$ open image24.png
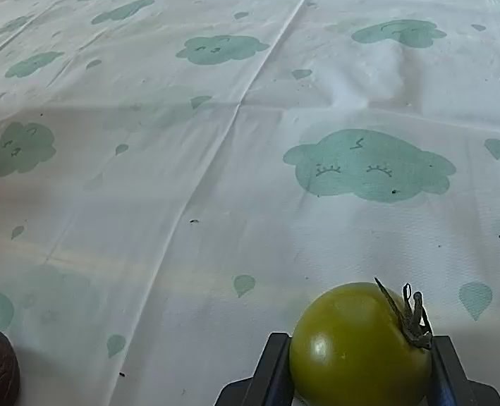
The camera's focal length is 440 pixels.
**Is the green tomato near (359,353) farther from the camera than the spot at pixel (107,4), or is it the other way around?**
the spot at pixel (107,4)

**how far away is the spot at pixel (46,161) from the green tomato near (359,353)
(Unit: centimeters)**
20.3 cm

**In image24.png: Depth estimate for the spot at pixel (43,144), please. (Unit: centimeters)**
24.0 cm

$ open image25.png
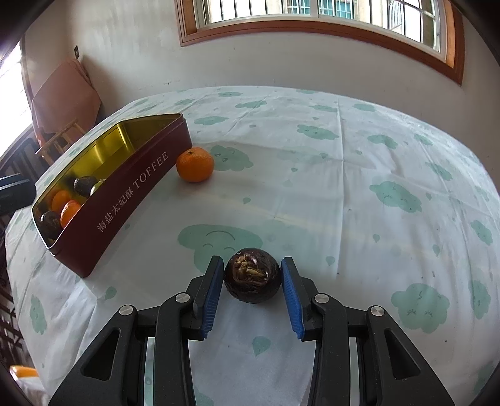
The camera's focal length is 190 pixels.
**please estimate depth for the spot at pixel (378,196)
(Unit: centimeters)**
17.0 cm

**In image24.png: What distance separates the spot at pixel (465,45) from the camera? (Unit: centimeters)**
24.7 cm

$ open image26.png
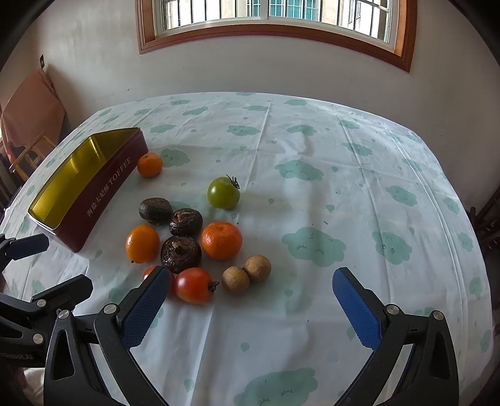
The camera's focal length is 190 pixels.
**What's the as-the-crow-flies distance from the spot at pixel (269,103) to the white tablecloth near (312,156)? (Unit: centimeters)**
26.4 cm

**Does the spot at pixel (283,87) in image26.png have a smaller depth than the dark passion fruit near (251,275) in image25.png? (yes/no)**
no

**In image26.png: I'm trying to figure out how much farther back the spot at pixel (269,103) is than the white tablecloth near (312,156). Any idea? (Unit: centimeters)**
16.2 cm

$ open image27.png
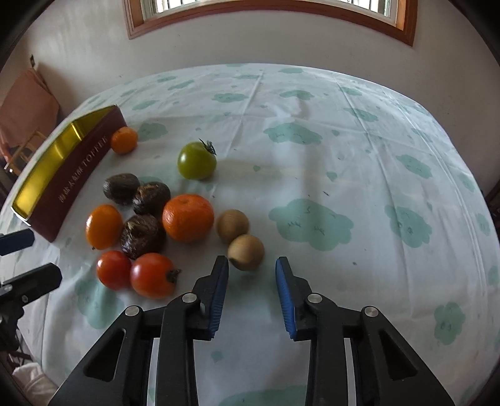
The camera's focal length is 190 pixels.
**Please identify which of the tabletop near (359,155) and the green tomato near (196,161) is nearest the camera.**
the green tomato

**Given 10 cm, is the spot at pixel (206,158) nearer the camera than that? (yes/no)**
no

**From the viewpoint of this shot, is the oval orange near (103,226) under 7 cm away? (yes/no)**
no

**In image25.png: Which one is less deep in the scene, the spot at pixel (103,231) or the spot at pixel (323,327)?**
the spot at pixel (323,327)

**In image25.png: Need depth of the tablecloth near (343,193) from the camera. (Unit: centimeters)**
17.6 cm

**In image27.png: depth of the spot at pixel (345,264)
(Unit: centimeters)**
13.1 cm

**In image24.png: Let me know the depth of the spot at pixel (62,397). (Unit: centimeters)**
12.9 cm

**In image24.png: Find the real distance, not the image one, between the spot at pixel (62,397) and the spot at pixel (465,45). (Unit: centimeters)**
29.0 cm

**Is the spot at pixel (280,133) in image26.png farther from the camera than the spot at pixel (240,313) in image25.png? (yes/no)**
yes

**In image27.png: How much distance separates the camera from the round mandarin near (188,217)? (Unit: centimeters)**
12.5 cm

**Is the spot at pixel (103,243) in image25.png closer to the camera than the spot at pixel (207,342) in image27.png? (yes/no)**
no

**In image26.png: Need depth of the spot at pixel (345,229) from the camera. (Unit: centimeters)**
20.9 cm

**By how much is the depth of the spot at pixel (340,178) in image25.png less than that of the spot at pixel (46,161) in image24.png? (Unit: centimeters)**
3.5 cm

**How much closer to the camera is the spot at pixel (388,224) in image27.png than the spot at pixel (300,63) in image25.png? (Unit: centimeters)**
54.0 cm

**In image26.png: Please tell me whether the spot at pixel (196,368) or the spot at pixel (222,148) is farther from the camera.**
the spot at pixel (222,148)

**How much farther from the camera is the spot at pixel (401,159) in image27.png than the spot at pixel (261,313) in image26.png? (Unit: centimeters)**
4.5 cm

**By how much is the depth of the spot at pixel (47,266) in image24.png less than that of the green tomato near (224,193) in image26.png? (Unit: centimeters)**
3.6 cm

